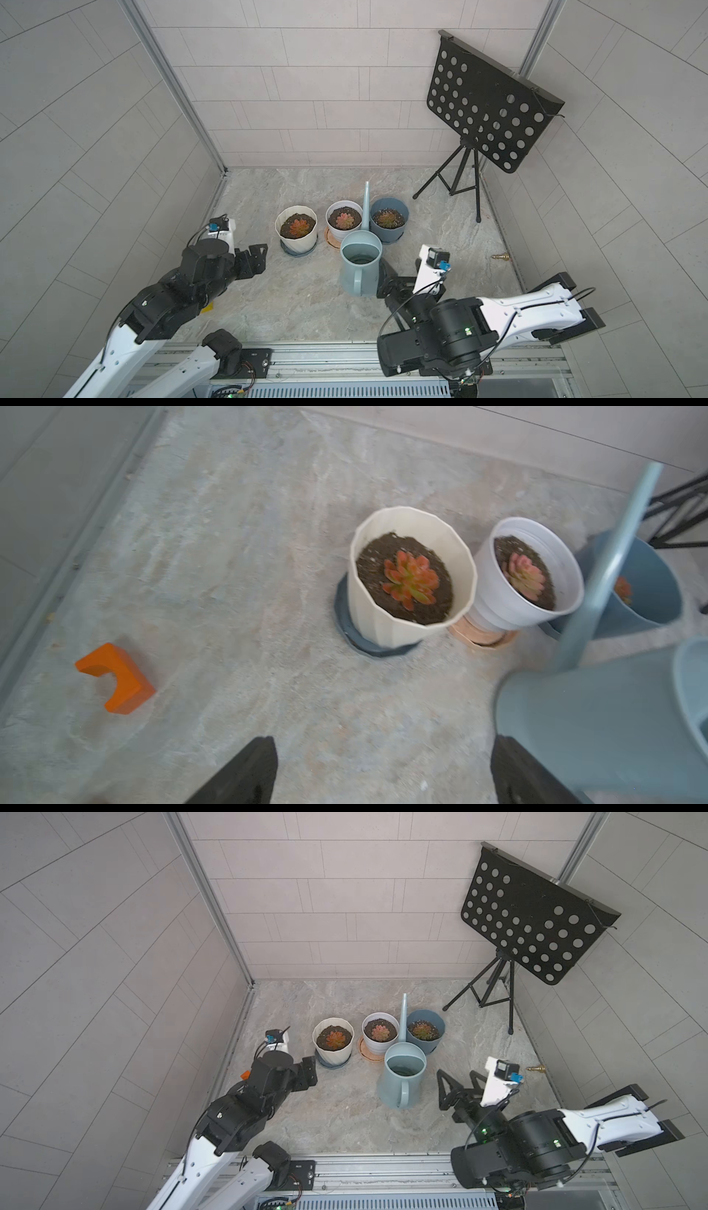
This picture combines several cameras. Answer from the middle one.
### I'm aiming for the reddish succulent at pixel (410, 579): left or right from here? Use a full sentence.
Relative to the gripper, the reddish succulent at pixel (410, 579) is on the right.

### Please estimate the fingertips' distance from the orange block at pixel (121, 674). A rough figure will do. Use a full sentence.
The straight-line distance between the gripper tips and the orange block at pixel (121, 674) is 12 inches.

### Find the distance between the reddish succulent at pixel (410, 579) and the camera. A rough figure will do. Use a full sentence.
The estimated depth of the reddish succulent at pixel (410, 579) from the camera is 12 inches.

